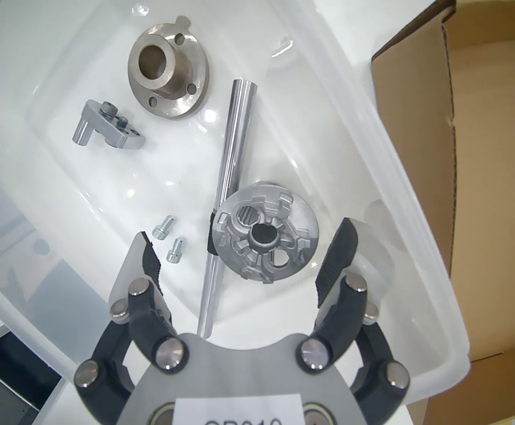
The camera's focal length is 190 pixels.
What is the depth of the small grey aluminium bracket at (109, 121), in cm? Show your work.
True size ≈ 3.0 cm
Opposite edges: (108, 144), (111, 104)
Size in the image = √((111 - 108)² + (144 - 104)²) = 40 px
Distance from the camera = focal length · true size / size in the image = 190 · 3.0 / 40 = 14.2 cm
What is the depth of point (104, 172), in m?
0.168
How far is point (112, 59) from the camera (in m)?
0.136
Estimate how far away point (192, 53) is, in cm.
12.7
